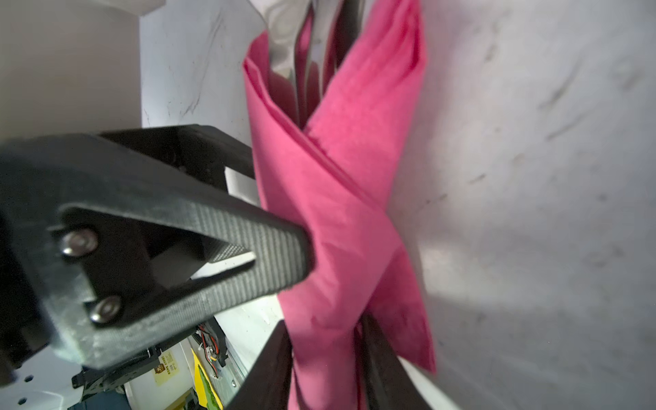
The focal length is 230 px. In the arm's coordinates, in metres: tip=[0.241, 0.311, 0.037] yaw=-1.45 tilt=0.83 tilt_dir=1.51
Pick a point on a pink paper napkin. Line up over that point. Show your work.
Pink paper napkin: pixel (324, 168)
Spot straight below the gripper: (353, 303)
Error right in the picture ≈ 0.010 m (measured parallel to the ground, though from here the point appears left of the landing spot)
Error up in the picture ≈ 0.065 m
Picture right, in the arm's axes = (cos(yaw), sin(yaw)) = (cos(-1.45), sin(-1.45)) = (0.121, -0.993)
Picture up, in the arm's axes = (-sin(yaw), cos(yaw)) = (0.993, 0.121)
Move = error right × picture right + error up × picture up = 0.010 × (0.121, -0.993) + 0.065 × (0.993, 0.121) = (0.066, -0.002) m
New position = tip + move = (0.241, 0.311) + (0.066, -0.002) = (0.307, 0.309) m
Length of the move = √(0.066² + (-0.002)²) = 0.066 m
Lined up already (within 0.02 m)? 0.066 ≥ 0.02, so no
